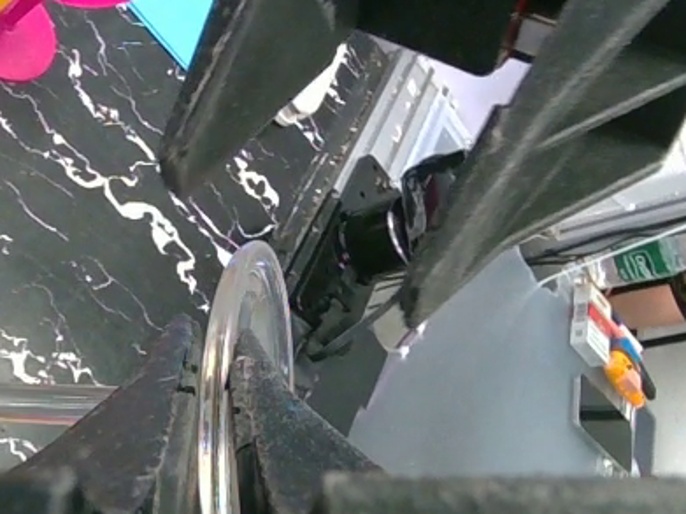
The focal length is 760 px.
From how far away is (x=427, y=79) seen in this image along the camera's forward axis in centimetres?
86.2

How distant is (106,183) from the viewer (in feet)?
1.617

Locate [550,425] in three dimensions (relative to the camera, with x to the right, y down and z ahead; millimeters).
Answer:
(226, 188, 895)

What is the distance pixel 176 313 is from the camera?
20.29 inches

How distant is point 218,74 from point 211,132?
12 mm

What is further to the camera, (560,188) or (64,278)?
(64,278)

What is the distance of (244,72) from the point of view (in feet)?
0.504

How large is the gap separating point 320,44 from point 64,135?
1.131 feet

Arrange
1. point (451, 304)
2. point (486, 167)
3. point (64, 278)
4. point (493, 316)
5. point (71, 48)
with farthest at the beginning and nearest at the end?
1. point (493, 316)
2. point (451, 304)
3. point (71, 48)
4. point (64, 278)
5. point (486, 167)

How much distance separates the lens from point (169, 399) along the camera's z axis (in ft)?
0.319

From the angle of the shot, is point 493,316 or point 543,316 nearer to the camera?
point 493,316

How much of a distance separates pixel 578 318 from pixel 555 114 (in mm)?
901

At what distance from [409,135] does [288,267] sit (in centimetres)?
25.7

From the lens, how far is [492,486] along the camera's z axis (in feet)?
0.114

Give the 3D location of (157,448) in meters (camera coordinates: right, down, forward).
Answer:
(-0.020, 0.021, 0.081)

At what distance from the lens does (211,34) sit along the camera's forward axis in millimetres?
146

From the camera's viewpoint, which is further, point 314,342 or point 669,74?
point 314,342

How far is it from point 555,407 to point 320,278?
41.7cm

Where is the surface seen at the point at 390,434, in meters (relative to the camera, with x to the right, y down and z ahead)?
(0.038, 0.152, 0.668)

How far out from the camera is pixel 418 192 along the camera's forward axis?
58.9 centimetres

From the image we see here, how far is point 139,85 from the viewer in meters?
0.537

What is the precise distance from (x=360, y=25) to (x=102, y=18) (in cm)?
38.5

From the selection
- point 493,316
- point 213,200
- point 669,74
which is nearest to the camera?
point 669,74
